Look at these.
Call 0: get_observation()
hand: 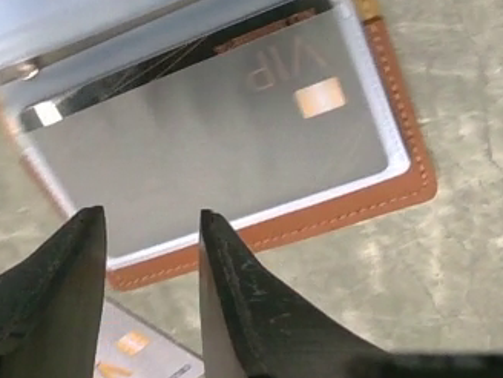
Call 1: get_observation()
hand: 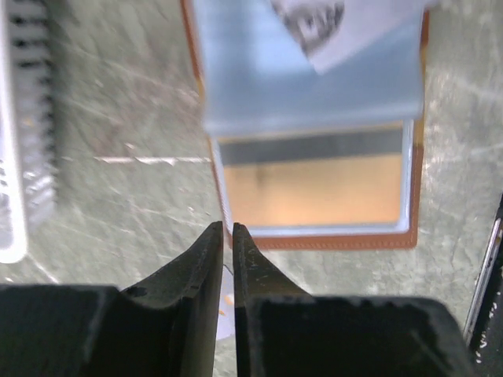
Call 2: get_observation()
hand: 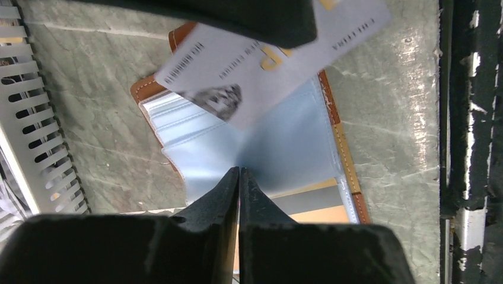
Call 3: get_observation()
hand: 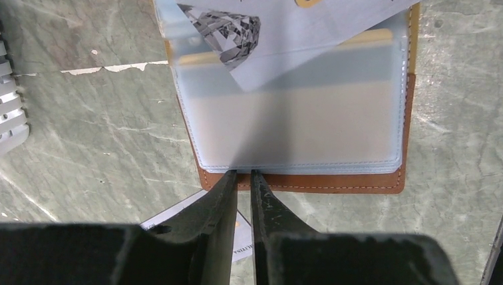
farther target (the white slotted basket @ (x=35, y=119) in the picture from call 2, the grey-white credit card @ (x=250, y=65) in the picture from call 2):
the white slotted basket
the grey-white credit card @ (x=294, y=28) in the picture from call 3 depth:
105 mm
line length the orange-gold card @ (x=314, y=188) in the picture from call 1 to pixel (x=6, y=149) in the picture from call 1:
153 mm
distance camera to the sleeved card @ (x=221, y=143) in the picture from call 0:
187 mm
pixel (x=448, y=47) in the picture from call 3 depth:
110 mm
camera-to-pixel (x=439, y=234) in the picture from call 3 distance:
148 mm
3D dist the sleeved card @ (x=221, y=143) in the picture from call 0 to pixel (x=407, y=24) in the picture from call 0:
58 mm
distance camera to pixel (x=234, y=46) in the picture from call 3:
113 mm
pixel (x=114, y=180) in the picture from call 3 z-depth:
179 mm
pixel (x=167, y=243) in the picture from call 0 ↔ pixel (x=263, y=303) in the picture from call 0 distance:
118 mm
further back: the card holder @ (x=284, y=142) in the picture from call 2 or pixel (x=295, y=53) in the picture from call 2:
the card holder @ (x=284, y=142) in the picture from call 2
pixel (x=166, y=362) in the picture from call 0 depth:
238 mm
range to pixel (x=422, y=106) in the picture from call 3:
122 mm
